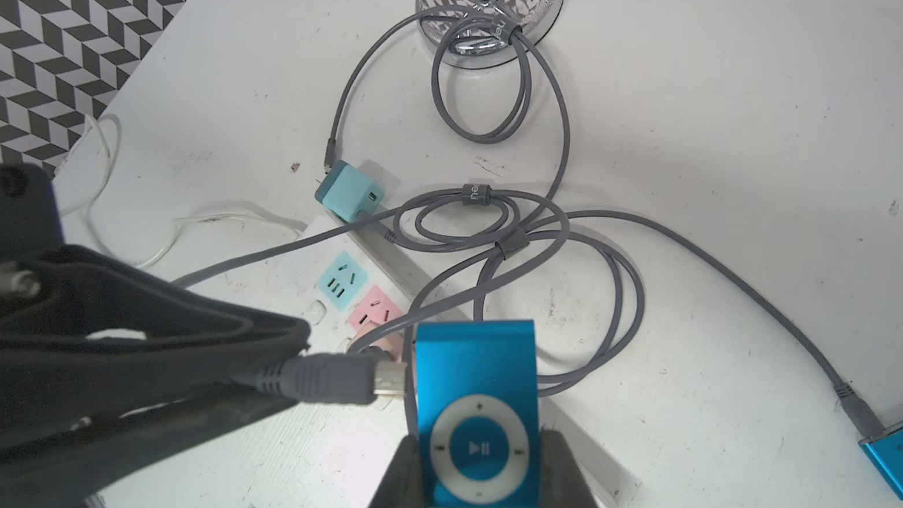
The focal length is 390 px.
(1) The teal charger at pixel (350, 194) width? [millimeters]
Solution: 51mm
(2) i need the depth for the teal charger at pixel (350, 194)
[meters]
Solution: 0.332m
